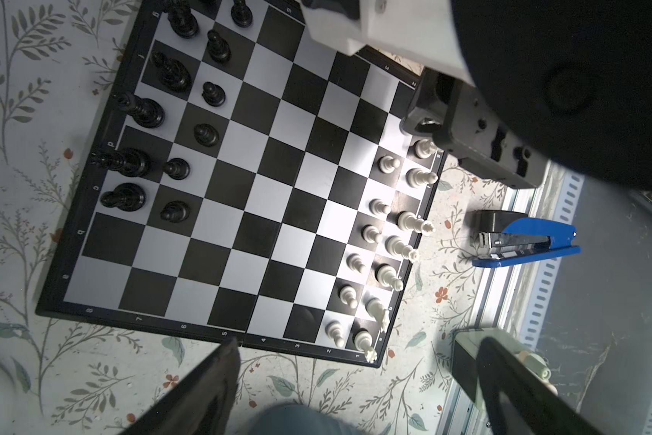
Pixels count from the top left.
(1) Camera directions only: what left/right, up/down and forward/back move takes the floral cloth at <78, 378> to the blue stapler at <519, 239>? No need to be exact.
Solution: right: 0.42m, then up: 0.09m, then forward: 0.10m
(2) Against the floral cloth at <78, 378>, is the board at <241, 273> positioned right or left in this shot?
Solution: right
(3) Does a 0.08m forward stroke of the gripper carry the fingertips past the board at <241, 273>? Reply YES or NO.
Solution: NO
